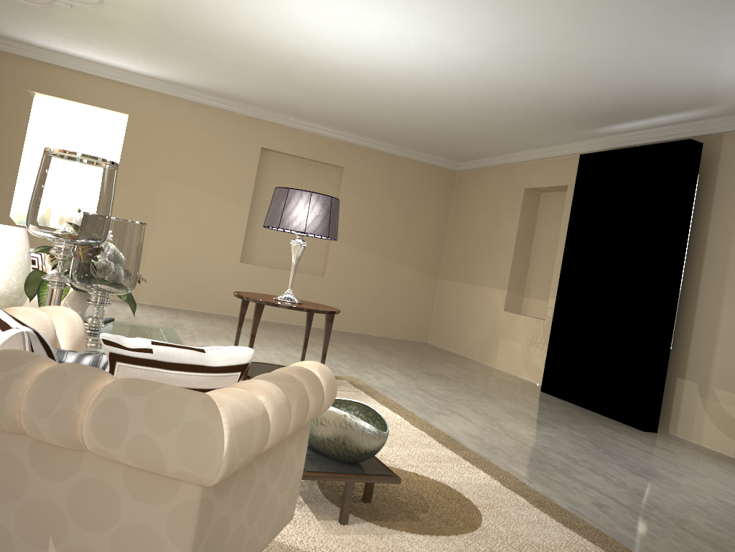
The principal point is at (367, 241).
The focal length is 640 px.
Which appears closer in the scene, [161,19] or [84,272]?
[84,272]

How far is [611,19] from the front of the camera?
3.46 m

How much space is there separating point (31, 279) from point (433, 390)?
2.87 meters

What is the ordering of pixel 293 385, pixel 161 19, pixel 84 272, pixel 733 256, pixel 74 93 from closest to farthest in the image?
pixel 293 385, pixel 84 272, pixel 733 256, pixel 161 19, pixel 74 93

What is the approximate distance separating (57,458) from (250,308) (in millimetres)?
6282

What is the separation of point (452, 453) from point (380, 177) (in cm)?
516

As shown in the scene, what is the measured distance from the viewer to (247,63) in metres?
5.55

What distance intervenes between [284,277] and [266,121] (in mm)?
1810

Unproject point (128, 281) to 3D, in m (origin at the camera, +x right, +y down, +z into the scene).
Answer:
(-0.87, 0.14, 2.30)

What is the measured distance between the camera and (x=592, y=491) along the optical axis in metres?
2.83

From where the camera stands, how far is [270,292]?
289 inches

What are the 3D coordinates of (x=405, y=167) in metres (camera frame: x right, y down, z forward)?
(0.48, -0.92, 7.95)

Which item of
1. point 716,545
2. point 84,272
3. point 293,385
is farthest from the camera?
point 716,545

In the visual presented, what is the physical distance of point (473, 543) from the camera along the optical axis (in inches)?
78.2

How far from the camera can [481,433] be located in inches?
141

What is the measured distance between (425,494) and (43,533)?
1.58m

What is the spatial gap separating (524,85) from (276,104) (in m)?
3.03

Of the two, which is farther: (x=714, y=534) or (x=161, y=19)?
(x=161, y=19)

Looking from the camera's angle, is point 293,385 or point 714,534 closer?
point 293,385

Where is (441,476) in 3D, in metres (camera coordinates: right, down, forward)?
(0.30, 0.96, 2.60)

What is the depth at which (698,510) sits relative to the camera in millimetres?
2821

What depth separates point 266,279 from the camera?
288 inches

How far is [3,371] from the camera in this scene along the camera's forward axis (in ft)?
3.37
